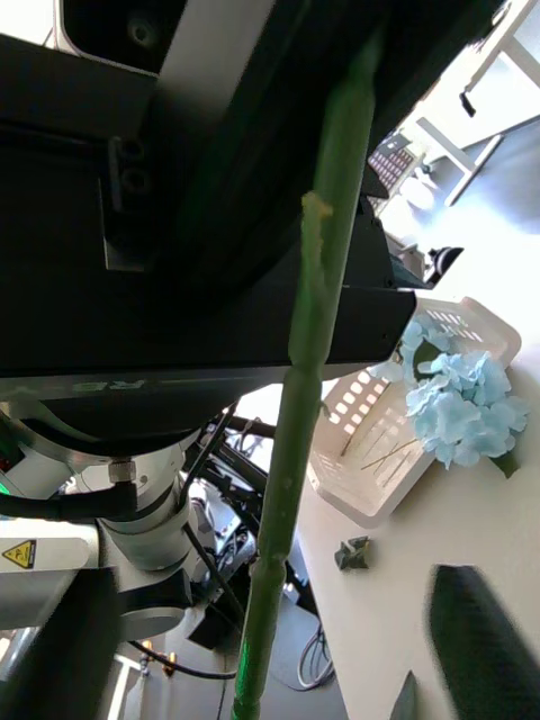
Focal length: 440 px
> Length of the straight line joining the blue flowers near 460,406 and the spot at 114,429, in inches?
20.2
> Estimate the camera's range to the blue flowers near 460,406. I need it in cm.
54.7
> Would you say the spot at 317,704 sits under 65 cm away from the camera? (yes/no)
No.
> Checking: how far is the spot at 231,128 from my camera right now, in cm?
6.2
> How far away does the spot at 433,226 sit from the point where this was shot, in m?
3.225
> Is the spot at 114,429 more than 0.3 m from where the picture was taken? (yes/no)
No.
